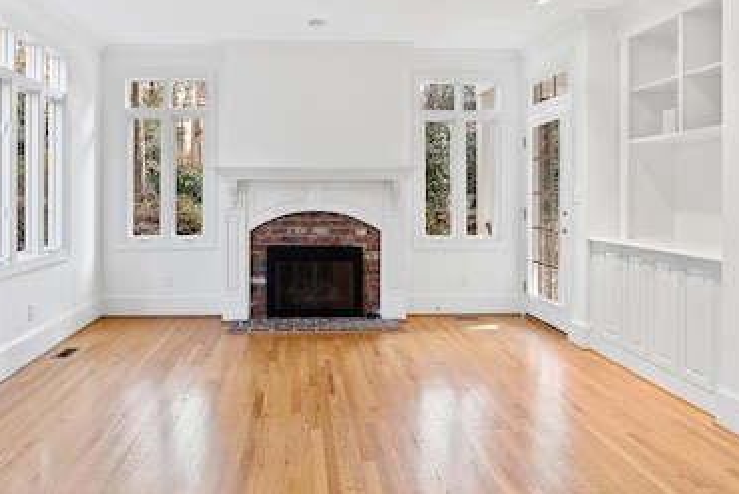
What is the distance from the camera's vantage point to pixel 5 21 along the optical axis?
4497mm

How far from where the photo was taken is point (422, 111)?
712cm

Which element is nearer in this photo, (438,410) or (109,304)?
(438,410)

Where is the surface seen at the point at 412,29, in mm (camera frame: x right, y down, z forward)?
(394, -2013, 5998)

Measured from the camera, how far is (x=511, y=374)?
16.3ft

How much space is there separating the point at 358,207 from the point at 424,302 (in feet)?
4.13

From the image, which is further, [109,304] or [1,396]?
[109,304]

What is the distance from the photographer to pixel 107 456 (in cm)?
332

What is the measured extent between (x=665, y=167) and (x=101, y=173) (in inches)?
208

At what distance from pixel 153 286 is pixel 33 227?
1713 millimetres

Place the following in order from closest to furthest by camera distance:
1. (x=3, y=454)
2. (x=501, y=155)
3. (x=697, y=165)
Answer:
(x=3, y=454) → (x=697, y=165) → (x=501, y=155)

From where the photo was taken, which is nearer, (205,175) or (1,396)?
(1,396)

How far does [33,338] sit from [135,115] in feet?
8.78

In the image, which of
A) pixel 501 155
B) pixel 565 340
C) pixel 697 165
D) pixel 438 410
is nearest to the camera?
pixel 438 410

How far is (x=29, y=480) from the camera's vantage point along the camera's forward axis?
9.93 ft

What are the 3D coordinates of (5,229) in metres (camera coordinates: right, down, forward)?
(-2.67, -0.13, 4.73)

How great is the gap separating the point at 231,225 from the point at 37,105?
2129 millimetres

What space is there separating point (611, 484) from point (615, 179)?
10.4 feet

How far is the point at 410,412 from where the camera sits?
4069 millimetres

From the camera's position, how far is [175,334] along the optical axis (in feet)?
20.0

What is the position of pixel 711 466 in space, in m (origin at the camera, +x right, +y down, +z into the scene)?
(1.63, 1.04, 3.40)

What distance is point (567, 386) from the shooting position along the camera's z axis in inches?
185

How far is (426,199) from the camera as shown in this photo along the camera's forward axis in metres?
7.19
